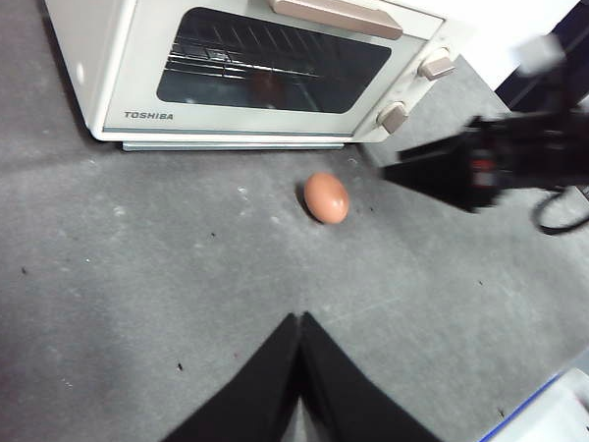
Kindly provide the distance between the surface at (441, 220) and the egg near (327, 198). roughly 21.4cm
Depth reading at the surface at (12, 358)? roughly 27.1cm
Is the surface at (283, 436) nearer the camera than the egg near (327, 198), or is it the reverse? the surface at (283, 436)
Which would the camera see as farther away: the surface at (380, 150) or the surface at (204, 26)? the surface at (380, 150)
